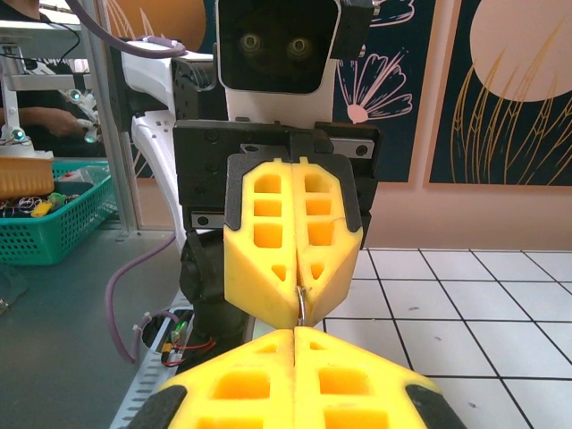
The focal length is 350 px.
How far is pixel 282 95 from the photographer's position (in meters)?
0.158

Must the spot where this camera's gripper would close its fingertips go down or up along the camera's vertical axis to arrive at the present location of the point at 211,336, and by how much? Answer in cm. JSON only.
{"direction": "down", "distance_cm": 11.5}

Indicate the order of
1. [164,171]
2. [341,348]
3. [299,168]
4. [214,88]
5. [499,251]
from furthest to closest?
[499,251]
[164,171]
[214,88]
[299,168]
[341,348]

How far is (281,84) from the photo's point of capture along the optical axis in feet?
0.490

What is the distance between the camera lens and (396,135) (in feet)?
2.227

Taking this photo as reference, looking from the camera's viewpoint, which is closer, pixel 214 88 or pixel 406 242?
pixel 214 88

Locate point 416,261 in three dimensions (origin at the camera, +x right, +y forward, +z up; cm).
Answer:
(24.0, 64.9, -8.0)

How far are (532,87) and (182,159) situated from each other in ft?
2.361

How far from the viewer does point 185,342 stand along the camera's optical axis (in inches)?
17.67

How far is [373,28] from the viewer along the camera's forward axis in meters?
0.604

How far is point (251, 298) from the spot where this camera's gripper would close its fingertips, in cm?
3.4

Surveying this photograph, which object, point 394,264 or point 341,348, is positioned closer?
point 341,348

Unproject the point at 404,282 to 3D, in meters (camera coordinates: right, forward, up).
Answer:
(0.198, 0.587, -0.108)

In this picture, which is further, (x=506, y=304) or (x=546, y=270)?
(x=546, y=270)

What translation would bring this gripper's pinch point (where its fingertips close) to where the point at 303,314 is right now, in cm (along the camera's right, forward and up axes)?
(0.3, 1.7, 0.5)

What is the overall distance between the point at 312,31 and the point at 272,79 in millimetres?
25

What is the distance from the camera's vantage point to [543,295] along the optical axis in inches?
21.86

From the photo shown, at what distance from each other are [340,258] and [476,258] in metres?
0.637

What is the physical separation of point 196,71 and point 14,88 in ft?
2.101

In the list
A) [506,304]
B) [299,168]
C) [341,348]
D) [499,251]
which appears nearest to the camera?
[341,348]

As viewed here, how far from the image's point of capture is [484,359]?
0.436 meters

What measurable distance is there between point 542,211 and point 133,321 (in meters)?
0.800

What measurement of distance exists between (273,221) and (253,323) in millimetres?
394

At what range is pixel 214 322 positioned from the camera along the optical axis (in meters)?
0.430

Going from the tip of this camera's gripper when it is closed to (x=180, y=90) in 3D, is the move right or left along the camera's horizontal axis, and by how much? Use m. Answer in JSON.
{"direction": "left", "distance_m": 0.091}

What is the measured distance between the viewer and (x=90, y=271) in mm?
610

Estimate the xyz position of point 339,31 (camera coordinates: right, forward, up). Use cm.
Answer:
(2.0, 13.3, 7.1)
